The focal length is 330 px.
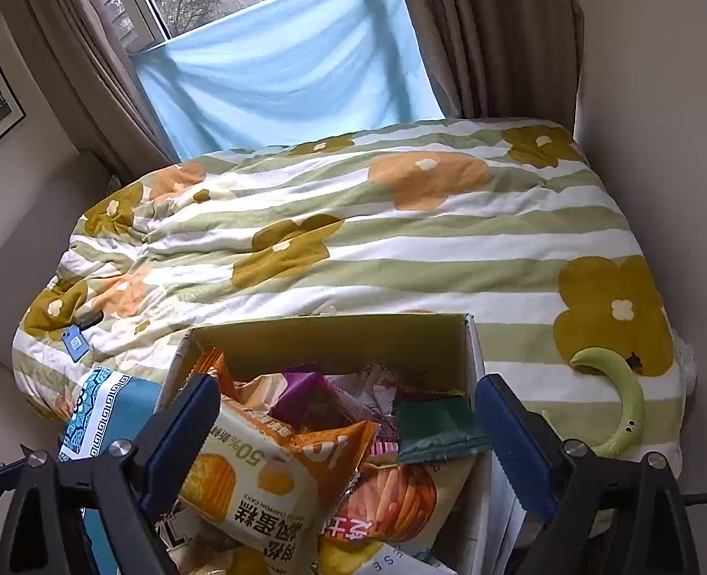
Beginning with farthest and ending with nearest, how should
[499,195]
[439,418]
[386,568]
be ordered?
[499,195] → [439,418] → [386,568]

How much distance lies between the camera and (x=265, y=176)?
97.1cm

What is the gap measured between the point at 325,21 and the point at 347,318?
120.6 cm

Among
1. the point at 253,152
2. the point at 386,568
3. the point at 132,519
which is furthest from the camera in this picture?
the point at 253,152

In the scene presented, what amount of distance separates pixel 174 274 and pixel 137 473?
922 millimetres

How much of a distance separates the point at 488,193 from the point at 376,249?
0.965 ft

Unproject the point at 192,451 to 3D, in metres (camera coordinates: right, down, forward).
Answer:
(-0.046, 0.048, 0.080)

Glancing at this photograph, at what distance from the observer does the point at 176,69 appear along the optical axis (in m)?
1.055

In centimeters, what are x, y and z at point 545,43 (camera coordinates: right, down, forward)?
(62.6, -78.3, 71.7)

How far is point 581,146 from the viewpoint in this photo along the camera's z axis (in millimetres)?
877

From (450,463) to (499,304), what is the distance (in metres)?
0.444

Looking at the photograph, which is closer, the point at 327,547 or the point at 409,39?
the point at 327,547

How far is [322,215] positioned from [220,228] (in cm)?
31.5

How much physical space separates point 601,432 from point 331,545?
441 millimetres

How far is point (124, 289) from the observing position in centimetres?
87.5

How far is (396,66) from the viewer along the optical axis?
104.4 centimetres

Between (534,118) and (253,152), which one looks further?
(253,152)

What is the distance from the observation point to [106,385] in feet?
1.405

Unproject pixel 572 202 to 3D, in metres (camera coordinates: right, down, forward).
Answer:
(0.481, -0.186, 0.599)

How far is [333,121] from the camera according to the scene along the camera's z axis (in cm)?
123.8

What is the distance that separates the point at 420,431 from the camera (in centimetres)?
16.3

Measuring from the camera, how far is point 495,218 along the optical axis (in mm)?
653

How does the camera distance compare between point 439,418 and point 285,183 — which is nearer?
point 439,418
